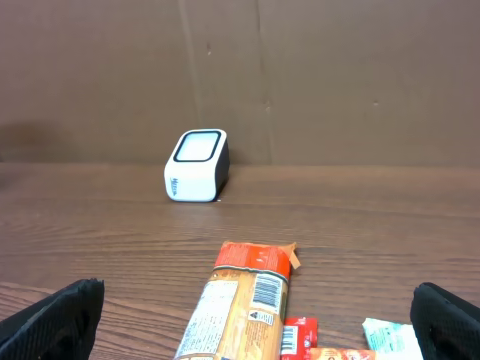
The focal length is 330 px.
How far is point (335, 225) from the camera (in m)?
0.441
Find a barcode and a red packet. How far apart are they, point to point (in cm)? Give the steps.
Barcode: pixel (266, 299), depth ~ 29.9 cm
Red packet: pixel (299, 328), depth ~ 29.2 cm
Gap in the image plane ~ 3.8 cm
Depth gap = 29.9 - 29.2 = 0.7 cm
Distance = sqrt(gap in the image plane**2 + depth gap**2) = sqrt(3.8**2 + 0.7**2) = 3.9 cm
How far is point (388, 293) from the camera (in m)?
0.325
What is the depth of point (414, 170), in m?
0.567
